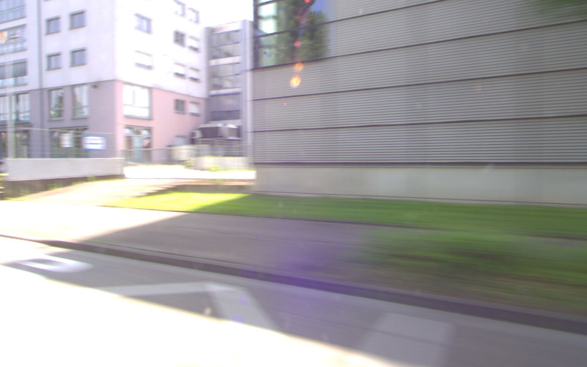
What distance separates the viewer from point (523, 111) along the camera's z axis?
1077 centimetres

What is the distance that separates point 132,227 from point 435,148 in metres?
8.38

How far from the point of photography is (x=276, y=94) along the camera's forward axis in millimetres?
14138

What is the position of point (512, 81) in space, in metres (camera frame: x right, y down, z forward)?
(5.69, -2.57, 10.84)

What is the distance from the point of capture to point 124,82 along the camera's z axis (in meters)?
31.4

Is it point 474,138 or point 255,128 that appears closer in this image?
point 474,138

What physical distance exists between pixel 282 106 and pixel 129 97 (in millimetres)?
23184

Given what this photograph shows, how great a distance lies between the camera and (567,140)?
10.4 metres

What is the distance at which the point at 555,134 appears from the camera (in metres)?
10.5

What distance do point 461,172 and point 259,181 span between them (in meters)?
6.68

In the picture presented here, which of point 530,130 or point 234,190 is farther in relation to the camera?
point 234,190

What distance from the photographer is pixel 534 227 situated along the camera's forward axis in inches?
314

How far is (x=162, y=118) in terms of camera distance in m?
35.6

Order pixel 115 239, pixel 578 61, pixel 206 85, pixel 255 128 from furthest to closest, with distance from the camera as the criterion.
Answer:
1. pixel 206 85
2. pixel 255 128
3. pixel 578 61
4. pixel 115 239

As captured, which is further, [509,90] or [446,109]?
[446,109]

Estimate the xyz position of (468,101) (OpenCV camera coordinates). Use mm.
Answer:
(4765, -2177, 11346)

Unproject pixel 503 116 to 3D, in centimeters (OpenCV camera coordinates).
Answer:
(550, -170, 1098)

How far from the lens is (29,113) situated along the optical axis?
3503 centimetres

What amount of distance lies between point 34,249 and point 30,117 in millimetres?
34186

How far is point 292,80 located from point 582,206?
346 inches

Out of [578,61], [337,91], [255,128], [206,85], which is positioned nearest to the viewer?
[578,61]

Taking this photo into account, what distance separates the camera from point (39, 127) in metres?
34.4

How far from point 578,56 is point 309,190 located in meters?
7.98
